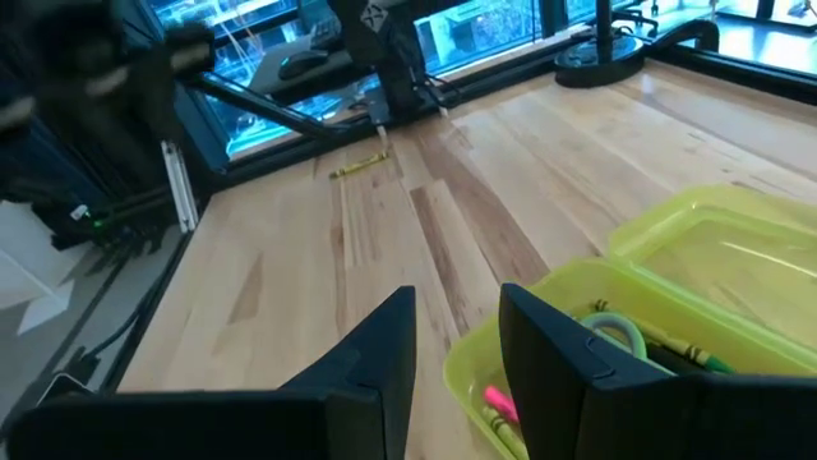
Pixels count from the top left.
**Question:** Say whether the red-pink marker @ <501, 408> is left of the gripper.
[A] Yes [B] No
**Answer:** [B] No

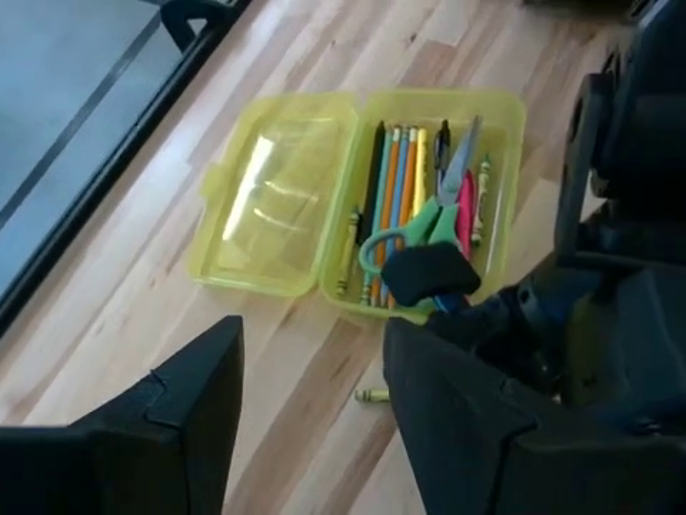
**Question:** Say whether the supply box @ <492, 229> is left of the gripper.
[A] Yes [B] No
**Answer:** [B] No

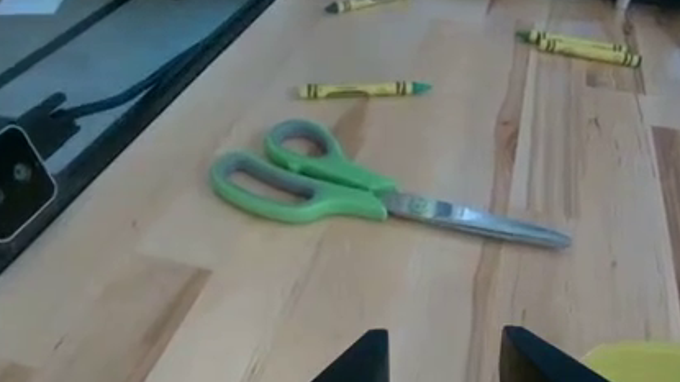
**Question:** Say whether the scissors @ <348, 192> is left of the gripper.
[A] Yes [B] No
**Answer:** [A] Yes

